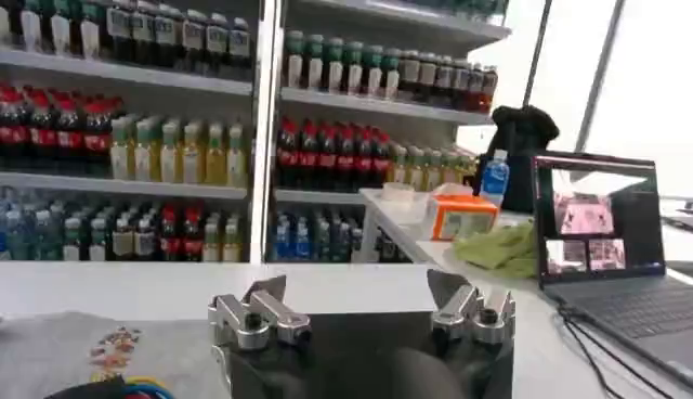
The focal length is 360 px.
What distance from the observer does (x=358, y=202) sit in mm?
1370

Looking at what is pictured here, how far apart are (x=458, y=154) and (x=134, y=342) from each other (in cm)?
135.0

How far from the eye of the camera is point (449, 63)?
1.387 m

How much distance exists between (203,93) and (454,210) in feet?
3.900

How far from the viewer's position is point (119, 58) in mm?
1132

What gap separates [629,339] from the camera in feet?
1.602

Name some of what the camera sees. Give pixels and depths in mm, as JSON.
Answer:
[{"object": "grey shirt", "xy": [75, 348], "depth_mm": 346}]

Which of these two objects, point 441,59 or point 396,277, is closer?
point 396,277

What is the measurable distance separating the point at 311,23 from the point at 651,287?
4.638 feet

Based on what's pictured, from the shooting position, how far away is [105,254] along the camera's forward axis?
47.78 inches

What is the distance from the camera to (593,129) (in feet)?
7.542

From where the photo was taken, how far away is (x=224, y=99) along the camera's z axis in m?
1.520

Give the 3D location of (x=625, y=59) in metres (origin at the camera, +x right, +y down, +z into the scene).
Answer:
(1.688, -0.901, 2.179)

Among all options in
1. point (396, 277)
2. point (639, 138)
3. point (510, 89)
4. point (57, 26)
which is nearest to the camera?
point (396, 277)

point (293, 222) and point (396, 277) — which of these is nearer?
point (396, 277)

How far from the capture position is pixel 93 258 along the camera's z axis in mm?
1207

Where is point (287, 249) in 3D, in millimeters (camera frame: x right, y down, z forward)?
(-239, 165, 1356)

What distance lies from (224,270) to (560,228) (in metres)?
0.585
